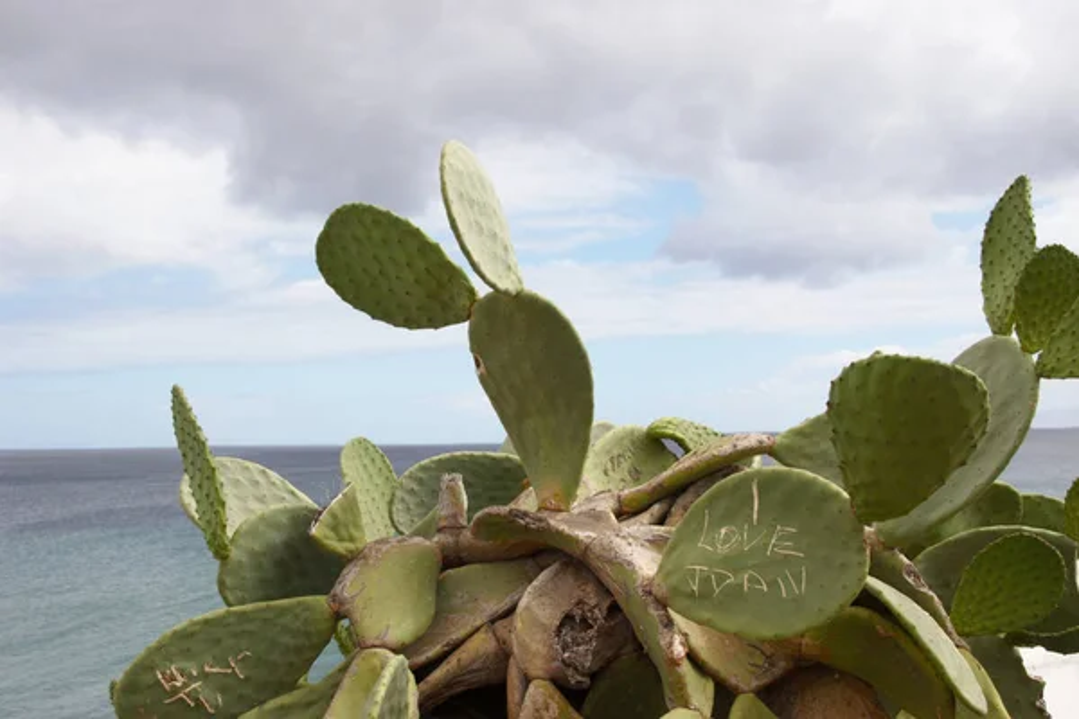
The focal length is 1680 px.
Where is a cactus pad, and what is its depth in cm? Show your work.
Position in the image: (765, 554)
Opposite edges: (655, 583), (862, 531)
Apparent size = √((862 − 655)² + (583 − 531)²) = 213 px
True size ≈ 28.9 cm
Depth = focal length × true size / apparent size = 1680 × 28.9 / 213 = 227.9 cm
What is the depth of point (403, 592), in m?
2.506
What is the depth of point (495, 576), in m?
2.592
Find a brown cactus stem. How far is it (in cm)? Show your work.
Position in the image: (695, 470)
Opposite edges: (619, 505), (770, 435)
Apparent size = √((770 − 619)² + (505 − 435)²) = 166 px
True size ≈ 26.0 cm
Depth = focal length × true size / apparent size = 1680 × 26.0 / 166 = 263.1 cm
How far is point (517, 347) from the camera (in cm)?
257.3
